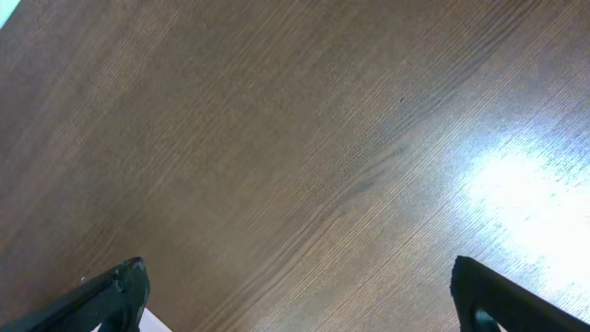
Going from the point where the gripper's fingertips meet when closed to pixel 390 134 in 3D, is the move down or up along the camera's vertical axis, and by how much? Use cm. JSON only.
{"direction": "up", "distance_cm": 6.8}

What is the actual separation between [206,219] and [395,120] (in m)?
0.24

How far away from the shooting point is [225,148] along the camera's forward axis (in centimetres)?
33.2

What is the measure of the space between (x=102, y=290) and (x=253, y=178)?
0.852ft

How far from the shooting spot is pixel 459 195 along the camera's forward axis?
323 mm

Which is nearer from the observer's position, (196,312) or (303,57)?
(303,57)

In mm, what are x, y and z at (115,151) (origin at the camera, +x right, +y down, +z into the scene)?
(-201, -15, 339)

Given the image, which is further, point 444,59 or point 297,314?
point 297,314

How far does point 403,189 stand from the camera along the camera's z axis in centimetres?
32.6

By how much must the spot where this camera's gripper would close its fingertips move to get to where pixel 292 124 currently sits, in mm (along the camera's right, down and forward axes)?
(1, -78, 230)

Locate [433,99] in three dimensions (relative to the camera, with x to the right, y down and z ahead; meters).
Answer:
(0.149, -0.069, 0.314)

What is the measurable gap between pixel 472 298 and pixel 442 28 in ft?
1.00

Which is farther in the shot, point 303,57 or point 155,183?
point 155,183

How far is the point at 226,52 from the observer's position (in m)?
0.32

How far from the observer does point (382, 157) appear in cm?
32.3

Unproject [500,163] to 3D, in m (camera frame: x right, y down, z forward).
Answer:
(0.222, -0.001, 0.317)

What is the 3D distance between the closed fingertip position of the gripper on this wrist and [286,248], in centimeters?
25.2

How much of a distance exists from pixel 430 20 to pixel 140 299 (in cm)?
34.5

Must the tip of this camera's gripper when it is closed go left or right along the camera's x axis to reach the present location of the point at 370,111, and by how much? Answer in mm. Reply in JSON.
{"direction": "right", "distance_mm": 83}

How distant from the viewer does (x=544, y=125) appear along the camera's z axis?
1.020 feet

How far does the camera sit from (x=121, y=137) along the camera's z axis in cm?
33.7

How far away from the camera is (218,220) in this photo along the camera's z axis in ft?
1.12

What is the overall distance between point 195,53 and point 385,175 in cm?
24.5

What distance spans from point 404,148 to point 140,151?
0.959ft

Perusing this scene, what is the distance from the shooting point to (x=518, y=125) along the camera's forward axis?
31.2cm
